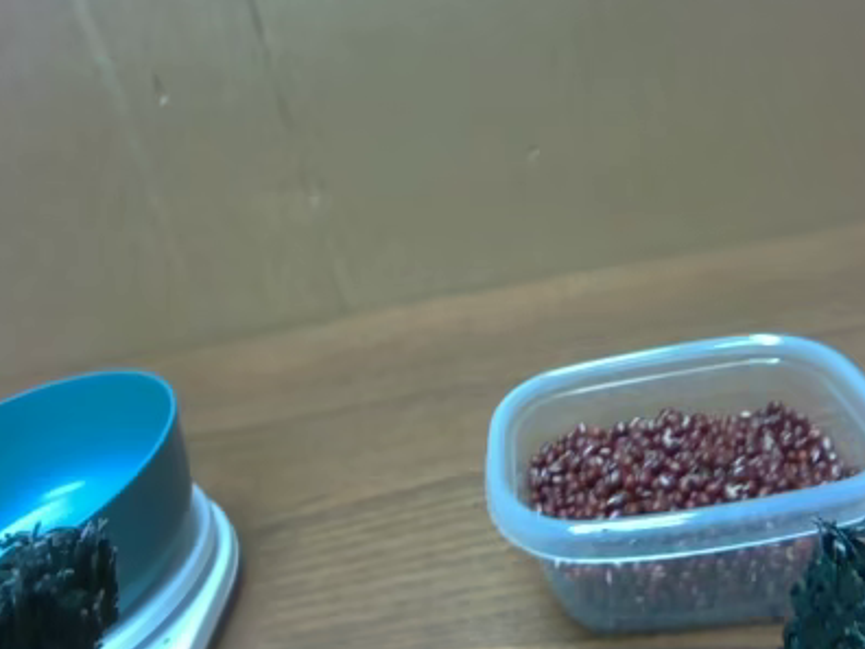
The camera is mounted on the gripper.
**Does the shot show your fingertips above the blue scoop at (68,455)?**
No.

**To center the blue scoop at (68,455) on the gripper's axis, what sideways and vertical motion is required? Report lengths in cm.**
Go 22.4 cm left and 16.9 cm down.

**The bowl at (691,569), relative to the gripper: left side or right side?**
Right for the bowl at (691,569).

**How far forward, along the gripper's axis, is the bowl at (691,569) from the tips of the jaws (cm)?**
12.6 cm forward.

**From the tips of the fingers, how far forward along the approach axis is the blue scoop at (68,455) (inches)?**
Approx. 9.9 in.

